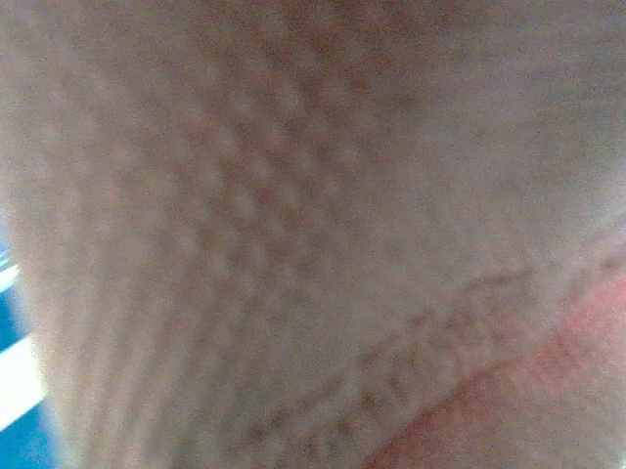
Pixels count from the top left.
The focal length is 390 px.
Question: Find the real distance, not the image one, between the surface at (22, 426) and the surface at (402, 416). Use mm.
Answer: Approx. 760 mm.

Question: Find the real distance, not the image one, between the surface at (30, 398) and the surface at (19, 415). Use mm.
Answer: Approx. 27 mm.

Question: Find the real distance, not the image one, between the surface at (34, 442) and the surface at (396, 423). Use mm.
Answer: Approx. 752 mm.

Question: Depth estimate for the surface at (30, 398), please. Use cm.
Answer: Approx. 62.3 cm.

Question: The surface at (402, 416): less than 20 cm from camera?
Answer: Yes.

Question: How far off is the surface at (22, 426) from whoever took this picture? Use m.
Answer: Approx. 0.606 m.

